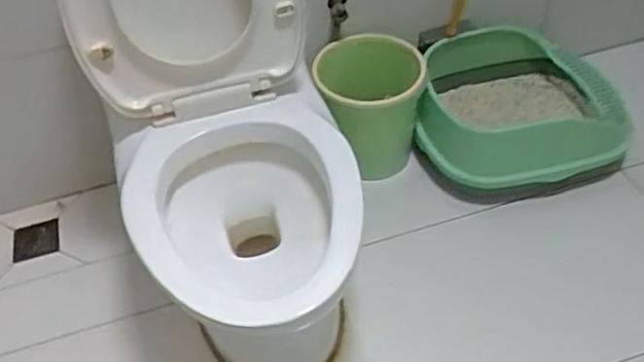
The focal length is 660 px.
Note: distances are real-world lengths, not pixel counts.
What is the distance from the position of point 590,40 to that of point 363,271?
67.6 cm

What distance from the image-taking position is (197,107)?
103.2cm

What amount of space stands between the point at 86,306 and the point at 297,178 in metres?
0.52

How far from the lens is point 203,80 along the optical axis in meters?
1.00

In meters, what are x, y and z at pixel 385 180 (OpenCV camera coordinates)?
(0.129, -0.001, 1.338)

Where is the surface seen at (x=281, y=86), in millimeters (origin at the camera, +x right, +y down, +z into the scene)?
(-63, -148, 1035)

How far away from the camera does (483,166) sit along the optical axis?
1.25m

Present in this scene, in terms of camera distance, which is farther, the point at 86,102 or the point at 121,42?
the point at 86,102

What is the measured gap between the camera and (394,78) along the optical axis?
131.3 centimetres

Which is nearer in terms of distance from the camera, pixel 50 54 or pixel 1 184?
pixel 50 54

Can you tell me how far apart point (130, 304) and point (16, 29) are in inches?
21.45

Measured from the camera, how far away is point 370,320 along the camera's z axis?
1223 mm

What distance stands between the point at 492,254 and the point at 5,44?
39.39 inches

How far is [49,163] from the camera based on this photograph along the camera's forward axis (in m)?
1.39

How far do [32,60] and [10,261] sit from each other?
0.43 metres

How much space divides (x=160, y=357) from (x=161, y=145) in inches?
16.04

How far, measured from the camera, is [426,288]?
1261 mm

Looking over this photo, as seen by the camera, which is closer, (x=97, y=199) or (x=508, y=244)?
(x=508, y=244)

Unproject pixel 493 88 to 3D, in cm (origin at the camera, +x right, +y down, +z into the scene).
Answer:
(35.7, -19.3, 137.3)

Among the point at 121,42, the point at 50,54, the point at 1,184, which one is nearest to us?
the point at 121,42

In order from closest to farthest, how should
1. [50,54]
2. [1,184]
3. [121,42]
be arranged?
[121,42], [50,54], [1,184]

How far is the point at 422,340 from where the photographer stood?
1.20 m

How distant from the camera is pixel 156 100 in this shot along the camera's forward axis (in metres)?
1.01
